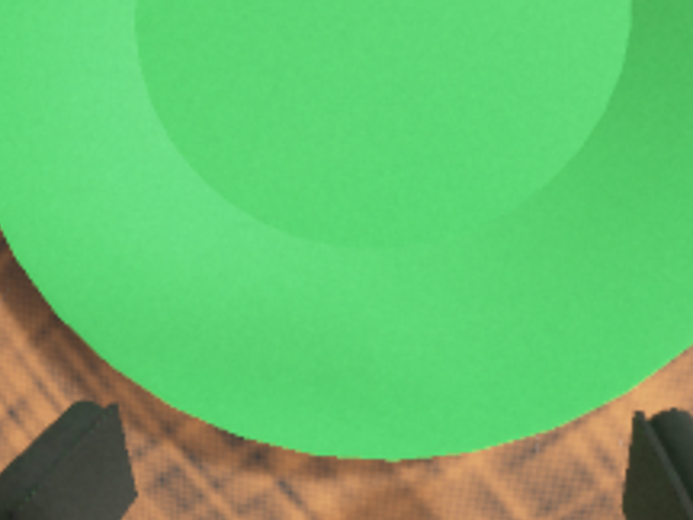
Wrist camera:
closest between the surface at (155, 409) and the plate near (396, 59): the plate near (396, 59)
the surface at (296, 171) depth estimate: 14.0 cm
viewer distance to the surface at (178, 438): 16.3 cm
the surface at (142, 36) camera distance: 14.1 cm
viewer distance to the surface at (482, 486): 15.1 cm
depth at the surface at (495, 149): 13.2 cm
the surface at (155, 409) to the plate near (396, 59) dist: 9.9 cm
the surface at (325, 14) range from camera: 13.3 cm
